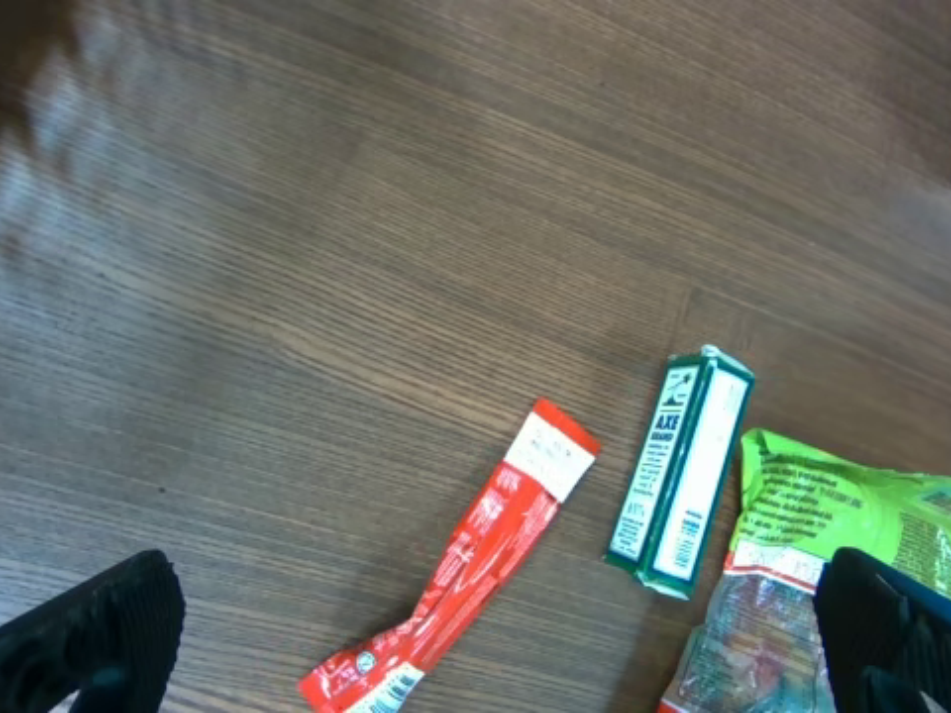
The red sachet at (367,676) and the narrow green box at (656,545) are 120 mm apart.
